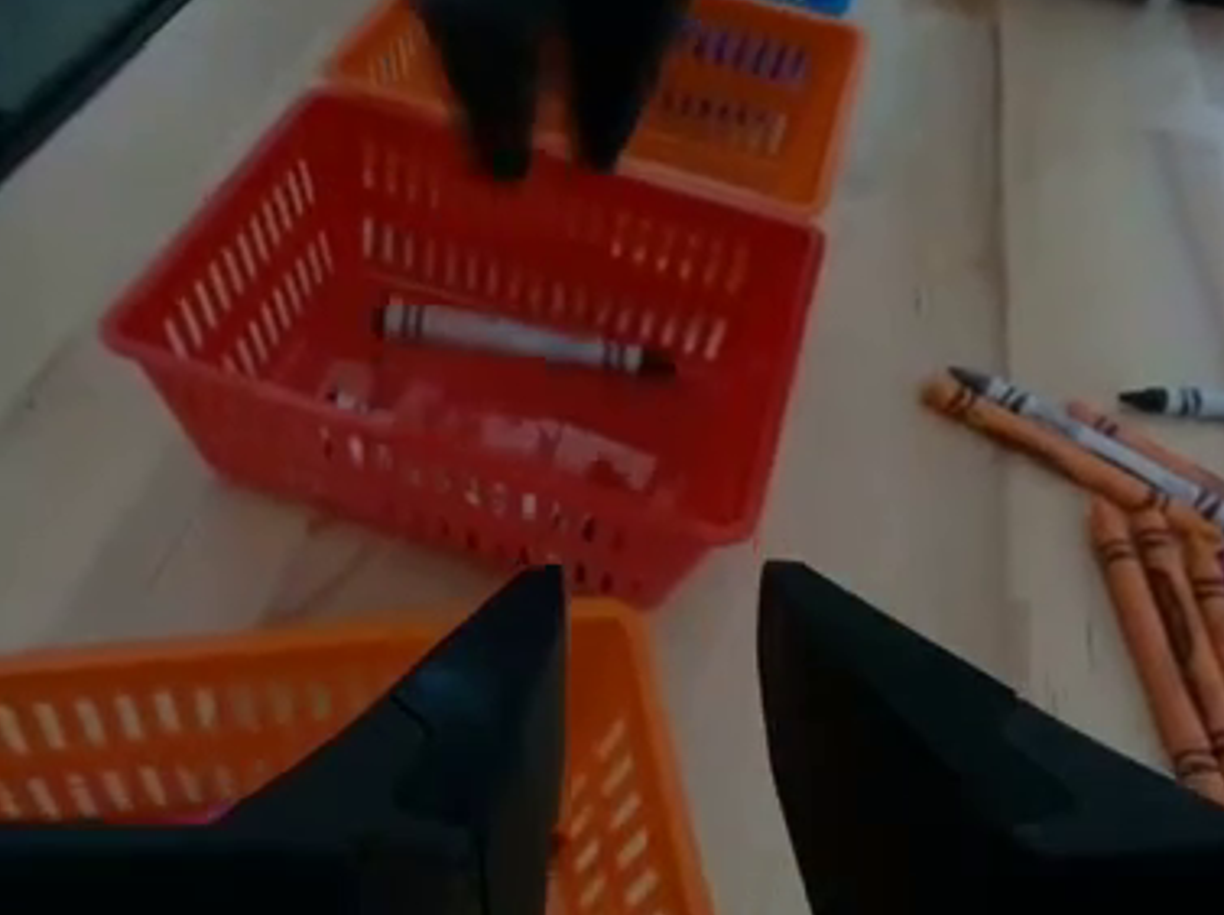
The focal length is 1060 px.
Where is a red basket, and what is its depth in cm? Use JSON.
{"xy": [615, 455], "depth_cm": 29.9}
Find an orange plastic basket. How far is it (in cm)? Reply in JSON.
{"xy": [745, 124], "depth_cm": 38.6}
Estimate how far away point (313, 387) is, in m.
0.30
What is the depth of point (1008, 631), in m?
0.28
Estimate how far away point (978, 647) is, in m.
0.27
